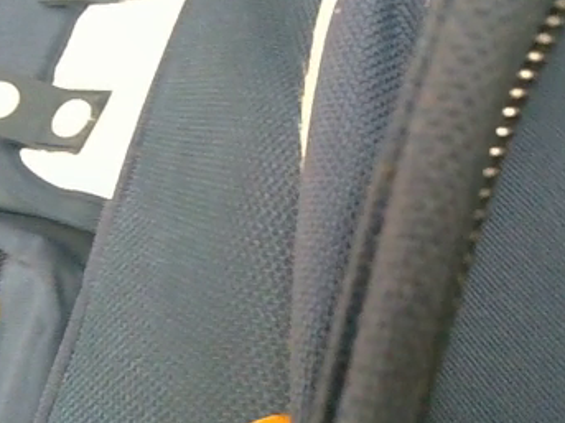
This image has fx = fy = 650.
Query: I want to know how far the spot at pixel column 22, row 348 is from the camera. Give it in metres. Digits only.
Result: 0.190
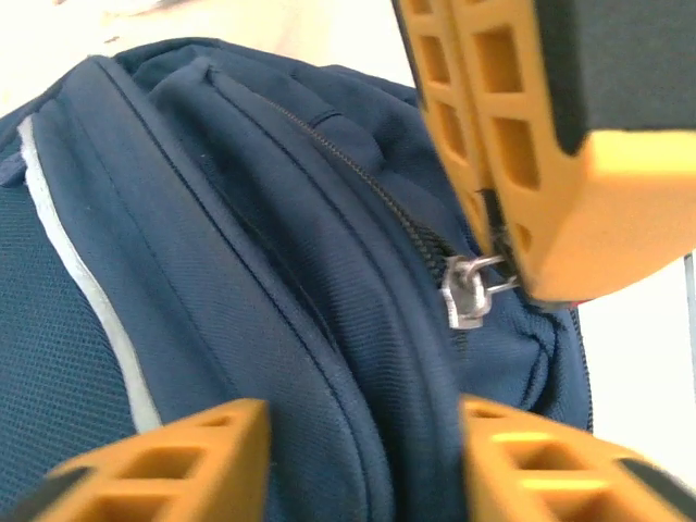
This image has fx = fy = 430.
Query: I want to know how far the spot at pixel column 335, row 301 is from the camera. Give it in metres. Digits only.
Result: 0.087
